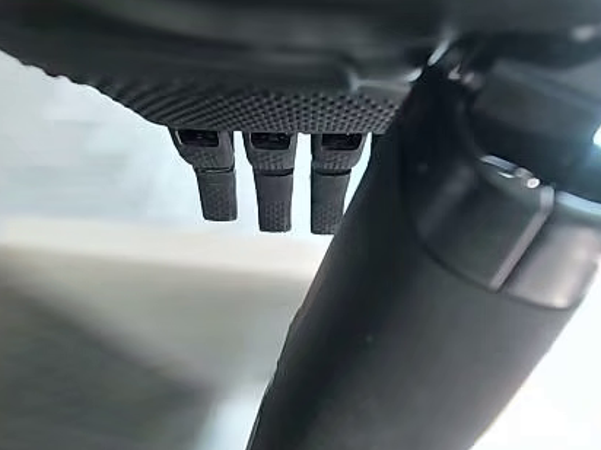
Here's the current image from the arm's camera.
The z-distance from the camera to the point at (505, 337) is 5.0 centimetres.
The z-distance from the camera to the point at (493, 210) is 4.6 centimetres.
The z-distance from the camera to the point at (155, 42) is 5.1 centimetres.
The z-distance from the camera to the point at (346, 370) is 5.6 centimetres.
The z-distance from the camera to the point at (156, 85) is 6.4 centimetres.
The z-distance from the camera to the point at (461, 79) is 5.0 centimetres.
